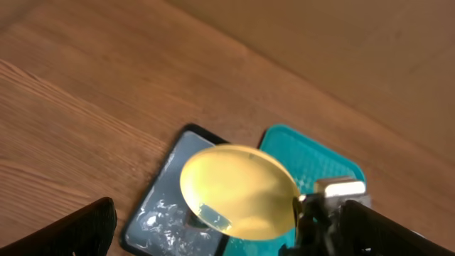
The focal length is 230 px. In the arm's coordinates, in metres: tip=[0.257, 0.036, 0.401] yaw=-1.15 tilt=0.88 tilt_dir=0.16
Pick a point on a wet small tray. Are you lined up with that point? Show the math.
Wet small tray: pixel (160, 214)
Where the gripper would land, going straight down: (166, 219)
Offset right in the picture ≈ -0.013 m
Offset up in the picture ≈ 0.010 m
Picture right, in the arm's axes = (cos(yaw), sin(yaw)) = (cos(-1.15), sin(-1.15)) = (0.408, -0.913)
Picture up, in the arm's axes = (-sin(yaw), cos(yaw)) = (0.913, 0.408)
Move = offset right · picture right + offset up · picture up = -0.013 · (0.408, -0.913) + 0.010 · (0.913, 0.408) = (0.004, 0.016) m
Goal = tip + move = (0.257, 0.036) + (0.004, 0.016) = (0.261, 0.052) m
Length of the move = √(0.004² + 0.016²) = 0.016 m
Lined up (within 0.02 m)? 0.016 < 0.02, so yes
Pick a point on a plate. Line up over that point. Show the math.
Plate: pixel (238, 188)
Where the gripper would land, going straight down: (166, 219)
Offset right in the picture ≈ 0.096 m
Offset up in the picture ≈ 0.047 m
Picture right, in the arm's axes = (cos(yaw), sin(yaw)) = (cos(-1.15), sin(-1.15)) = (0.408, -0.913)
Picture up, in the arm's axes = (-sin(yaw), cos(yaw)) = (0.913, 0.408)
Move = offset right · picture right + offset up · picture up = 0.096 · (0.408, -0.913) + 0.047 · (0.913, 0.408) = (0.082, -0.068) m
Goal = tip + move = (0.257, 0.036) + (0.082, -0.068) = (0.339, -0.032) m
Length of the move = √(0.082² + (-0.068)²) = 0.107 m
Lined up before moving (within 0.02 m)? 0.107 ≥ 0.02, so no
